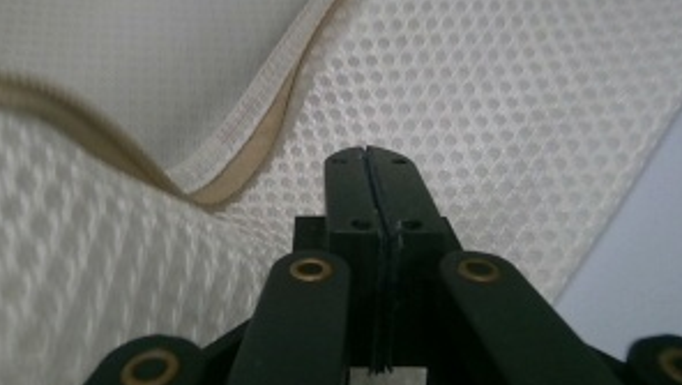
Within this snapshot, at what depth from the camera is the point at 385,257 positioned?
7.9 cm

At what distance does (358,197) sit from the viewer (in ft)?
0.29

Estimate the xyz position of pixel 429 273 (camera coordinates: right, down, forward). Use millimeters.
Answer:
(13, 12, 78)

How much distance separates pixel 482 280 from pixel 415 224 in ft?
0.05

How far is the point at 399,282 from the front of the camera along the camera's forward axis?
0.254 ft

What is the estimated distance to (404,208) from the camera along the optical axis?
0.08 meters

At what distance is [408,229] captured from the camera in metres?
0.08

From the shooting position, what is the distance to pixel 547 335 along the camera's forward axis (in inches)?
2.39

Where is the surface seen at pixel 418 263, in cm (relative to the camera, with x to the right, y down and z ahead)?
(1.2, 1.1, 7.8)

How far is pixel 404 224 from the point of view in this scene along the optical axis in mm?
80

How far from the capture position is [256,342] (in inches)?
2.33

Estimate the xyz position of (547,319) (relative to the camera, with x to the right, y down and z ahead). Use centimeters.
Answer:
(2.5, 1.5, 6.3)

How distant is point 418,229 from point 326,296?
2.0 centimetres

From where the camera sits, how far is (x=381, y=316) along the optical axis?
3.19 inches
